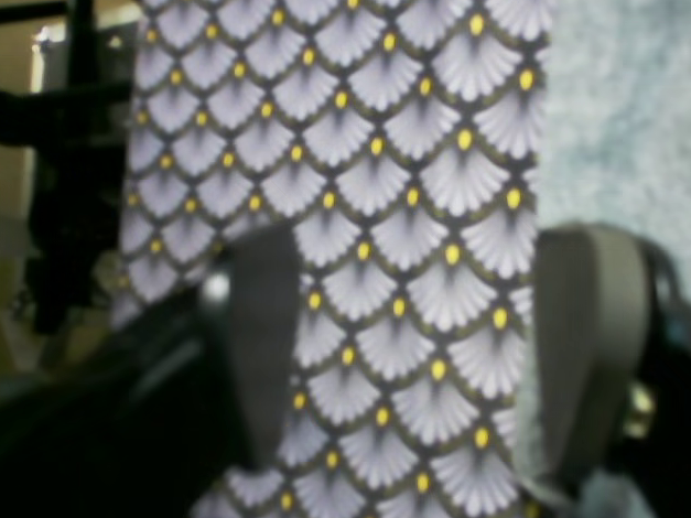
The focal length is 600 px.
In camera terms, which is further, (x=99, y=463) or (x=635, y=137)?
(x=635, y=137)

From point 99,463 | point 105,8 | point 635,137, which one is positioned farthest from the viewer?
point 105,8

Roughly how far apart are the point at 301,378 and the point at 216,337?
159 millimetres

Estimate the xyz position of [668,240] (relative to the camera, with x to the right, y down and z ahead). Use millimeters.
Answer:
(95, -5, 166)

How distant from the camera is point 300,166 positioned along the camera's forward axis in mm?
255

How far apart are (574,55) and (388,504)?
6.55 inches

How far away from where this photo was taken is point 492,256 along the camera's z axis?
199mm

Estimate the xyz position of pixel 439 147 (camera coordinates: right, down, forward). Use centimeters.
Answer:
(3.4, -4.0, 21.5)

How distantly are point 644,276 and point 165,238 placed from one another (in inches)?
9.83

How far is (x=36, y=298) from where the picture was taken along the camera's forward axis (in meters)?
1.148

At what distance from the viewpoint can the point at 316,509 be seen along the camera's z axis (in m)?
0.229

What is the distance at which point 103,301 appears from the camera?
3.581ft

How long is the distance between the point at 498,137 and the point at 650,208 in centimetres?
5.7

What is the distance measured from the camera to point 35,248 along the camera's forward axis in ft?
3.641

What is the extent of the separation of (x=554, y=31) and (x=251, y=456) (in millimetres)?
167

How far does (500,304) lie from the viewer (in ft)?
0.640

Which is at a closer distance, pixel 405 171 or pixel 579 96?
pixel 579 96

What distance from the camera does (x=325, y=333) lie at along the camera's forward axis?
0.779 feet

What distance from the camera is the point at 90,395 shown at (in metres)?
0.072

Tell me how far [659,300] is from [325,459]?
0.174 meters

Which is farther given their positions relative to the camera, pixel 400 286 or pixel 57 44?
pixel 57 44

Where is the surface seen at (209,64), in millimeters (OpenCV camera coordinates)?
(-61, -89, 293)

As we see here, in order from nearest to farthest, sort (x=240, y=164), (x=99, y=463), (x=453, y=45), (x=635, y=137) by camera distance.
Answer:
(x=99, y=463) < (x=635, y=137) < (x=453, y=45) < (x=240, y=164)
